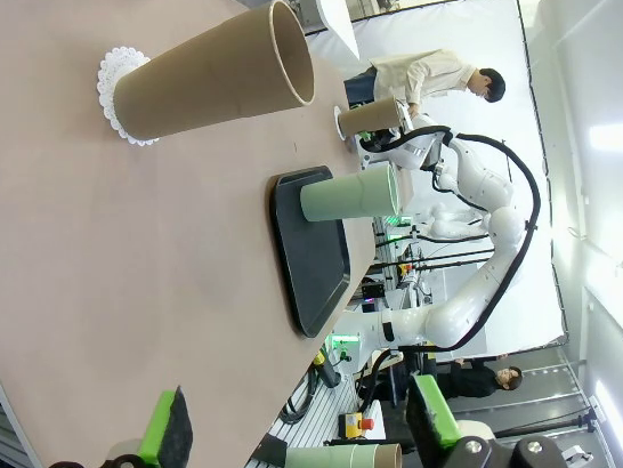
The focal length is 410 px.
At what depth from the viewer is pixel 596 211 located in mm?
3315

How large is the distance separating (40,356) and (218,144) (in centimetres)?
32.7

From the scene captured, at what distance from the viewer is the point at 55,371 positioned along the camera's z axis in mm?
230

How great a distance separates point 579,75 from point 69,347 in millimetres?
4205

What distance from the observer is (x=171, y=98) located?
297 mm

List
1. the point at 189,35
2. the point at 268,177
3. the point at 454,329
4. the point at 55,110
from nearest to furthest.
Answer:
1. the point at 55,110
2. the point at 189,35
3. the point at 268,177
4. the point at 454,329

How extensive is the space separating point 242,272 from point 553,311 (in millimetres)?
4015

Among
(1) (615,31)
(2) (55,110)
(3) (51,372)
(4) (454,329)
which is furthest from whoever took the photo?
(1) (615,31)

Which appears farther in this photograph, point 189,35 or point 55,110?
point 189,35

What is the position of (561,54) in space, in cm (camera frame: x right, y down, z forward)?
(250.7, -181.8, 334.3)

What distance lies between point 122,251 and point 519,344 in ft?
13.47

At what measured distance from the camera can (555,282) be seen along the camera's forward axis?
3626 mm

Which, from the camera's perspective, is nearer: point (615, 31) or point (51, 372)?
point (51, 372)

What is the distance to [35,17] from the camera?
0.23 metres

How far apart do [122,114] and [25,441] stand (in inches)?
10.41

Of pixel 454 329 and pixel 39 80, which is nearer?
pixel 39 80

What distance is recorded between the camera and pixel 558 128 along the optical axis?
3.62m

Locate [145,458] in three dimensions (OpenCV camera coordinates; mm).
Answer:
(-42, 57, 89)

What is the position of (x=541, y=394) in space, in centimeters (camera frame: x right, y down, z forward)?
(253.8, 174.6, 382.8)

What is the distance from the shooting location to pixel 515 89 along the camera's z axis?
326.8 centimetres

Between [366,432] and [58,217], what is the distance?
1181 millimetres

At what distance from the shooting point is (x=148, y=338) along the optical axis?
1.071ft

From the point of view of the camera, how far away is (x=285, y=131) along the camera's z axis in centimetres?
69.2
